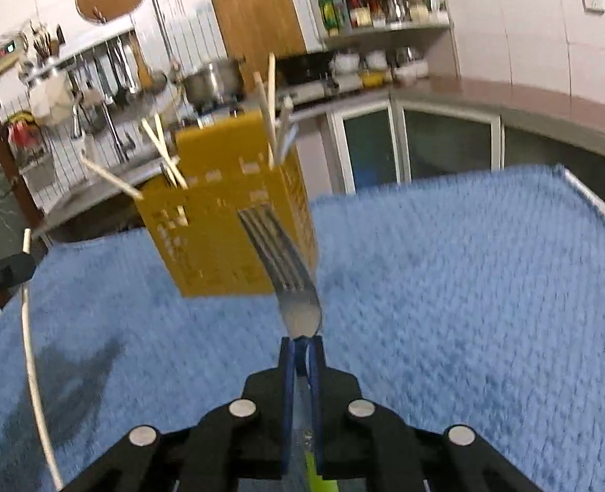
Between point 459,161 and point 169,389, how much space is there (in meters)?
1.240

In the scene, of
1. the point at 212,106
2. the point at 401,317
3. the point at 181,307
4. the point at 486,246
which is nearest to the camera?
the point at 401,317

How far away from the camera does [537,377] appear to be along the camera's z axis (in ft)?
0.571

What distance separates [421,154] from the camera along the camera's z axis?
131.4cm

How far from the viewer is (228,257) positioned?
0.997ft

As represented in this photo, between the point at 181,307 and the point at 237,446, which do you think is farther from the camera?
the point at 181,307

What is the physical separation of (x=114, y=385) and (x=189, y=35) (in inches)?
64.22

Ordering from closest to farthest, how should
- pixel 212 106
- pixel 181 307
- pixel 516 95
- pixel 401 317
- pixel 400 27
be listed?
pixel 401 317 → pixel 181 307 → pixel 516 95 → pixel 212 106 → pixel 400 27

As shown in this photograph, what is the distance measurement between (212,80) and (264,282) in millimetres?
1100

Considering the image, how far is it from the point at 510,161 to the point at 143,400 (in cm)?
115.1

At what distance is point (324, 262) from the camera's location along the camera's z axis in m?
0.346

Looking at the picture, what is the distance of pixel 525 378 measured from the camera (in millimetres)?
178

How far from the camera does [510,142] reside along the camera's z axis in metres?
0.864

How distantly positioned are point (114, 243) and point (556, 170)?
2.523 ft

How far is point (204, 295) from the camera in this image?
340mm

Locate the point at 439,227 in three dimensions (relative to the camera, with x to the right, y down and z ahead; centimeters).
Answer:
(16.0, -2.3, 35.4)

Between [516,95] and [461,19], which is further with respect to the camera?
[461,19]

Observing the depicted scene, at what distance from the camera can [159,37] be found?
1232 millimetres

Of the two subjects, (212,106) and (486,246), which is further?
(212,106)

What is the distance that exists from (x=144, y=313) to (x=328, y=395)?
12.55 inches

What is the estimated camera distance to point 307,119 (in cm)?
123.7

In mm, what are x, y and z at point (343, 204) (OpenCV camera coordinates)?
(57, -58, 447)

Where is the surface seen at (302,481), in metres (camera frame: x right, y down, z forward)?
(0.000, 0.145, 0.162)
